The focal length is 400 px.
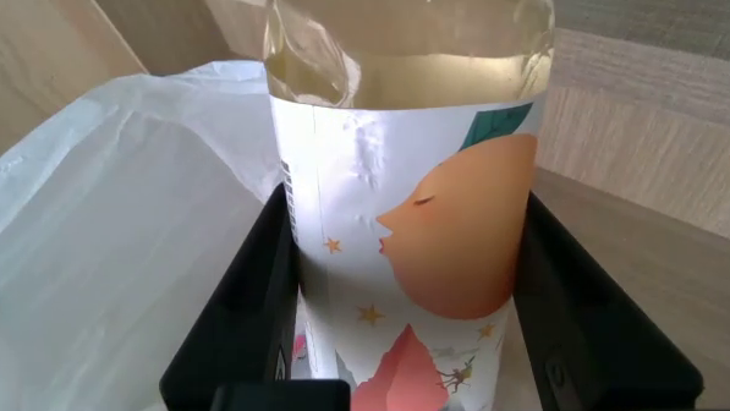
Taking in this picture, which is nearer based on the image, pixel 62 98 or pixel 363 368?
pixel 363 368

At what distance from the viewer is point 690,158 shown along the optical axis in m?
0.32

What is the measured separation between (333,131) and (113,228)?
30.4 cm

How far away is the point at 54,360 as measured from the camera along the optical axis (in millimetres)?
281

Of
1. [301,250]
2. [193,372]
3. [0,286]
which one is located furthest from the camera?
[0,286]

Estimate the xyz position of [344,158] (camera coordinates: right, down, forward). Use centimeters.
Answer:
(-0.4, -0.9, 7.6)

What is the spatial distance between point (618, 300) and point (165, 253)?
360mm

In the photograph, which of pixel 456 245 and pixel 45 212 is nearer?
pixel 456 245

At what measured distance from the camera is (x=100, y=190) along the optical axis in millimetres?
290

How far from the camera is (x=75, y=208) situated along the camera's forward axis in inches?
10.85

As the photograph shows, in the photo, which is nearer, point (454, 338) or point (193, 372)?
point (193, 372)

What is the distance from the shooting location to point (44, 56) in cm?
53.9

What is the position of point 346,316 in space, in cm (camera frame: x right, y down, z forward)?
(-0.4, 2.6, 9.4)

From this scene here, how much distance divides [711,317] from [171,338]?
438 millimetres

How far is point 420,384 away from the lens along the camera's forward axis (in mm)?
106

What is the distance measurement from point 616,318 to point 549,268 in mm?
16

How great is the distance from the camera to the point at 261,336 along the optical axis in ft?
0.24

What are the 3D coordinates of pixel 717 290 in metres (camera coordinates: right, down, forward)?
(0.291, 0.071, 0.329)

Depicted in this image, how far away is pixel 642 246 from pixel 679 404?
364 mm

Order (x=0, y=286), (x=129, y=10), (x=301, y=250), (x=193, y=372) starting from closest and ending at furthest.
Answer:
(x=193, y=372) → (x=301, y=250) → (x=0, y=286) → (x=129, y=10)

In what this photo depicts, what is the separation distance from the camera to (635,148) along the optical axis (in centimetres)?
34.1

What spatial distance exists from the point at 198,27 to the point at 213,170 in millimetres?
392

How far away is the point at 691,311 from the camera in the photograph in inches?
12.74
